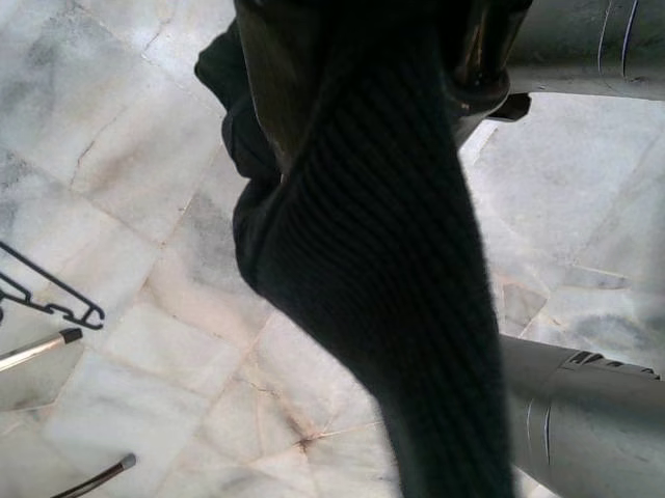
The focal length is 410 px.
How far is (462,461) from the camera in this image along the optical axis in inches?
2.84

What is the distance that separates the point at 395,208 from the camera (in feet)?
0.255

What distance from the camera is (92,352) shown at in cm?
83.3

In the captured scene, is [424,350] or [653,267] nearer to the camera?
[424,350]

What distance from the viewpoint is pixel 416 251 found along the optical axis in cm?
7.7

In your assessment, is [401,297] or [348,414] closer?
[401,297]

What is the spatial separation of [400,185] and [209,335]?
81.7 centimetres

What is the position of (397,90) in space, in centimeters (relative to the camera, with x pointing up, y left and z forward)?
(2.9, -1.2, 7.2)

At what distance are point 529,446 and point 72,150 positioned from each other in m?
0.812

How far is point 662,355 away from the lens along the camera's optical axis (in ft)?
2.900

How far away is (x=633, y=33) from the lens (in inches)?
8.08

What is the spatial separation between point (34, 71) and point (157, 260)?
37.5 cm

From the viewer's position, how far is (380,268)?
8.3cm

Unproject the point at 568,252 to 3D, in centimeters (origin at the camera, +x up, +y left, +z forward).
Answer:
(0.6, -47.1, 81.2)

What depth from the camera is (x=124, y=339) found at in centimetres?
82.8

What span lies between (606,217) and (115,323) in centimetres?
98.8

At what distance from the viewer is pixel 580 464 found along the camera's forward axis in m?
0.233

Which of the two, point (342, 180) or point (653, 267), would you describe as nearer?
point (342, 180)

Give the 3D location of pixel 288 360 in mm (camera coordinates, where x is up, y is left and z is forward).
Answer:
(-218, 89, 859)

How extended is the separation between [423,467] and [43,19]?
2.886 ft

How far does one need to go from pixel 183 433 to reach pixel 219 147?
61.3 cm
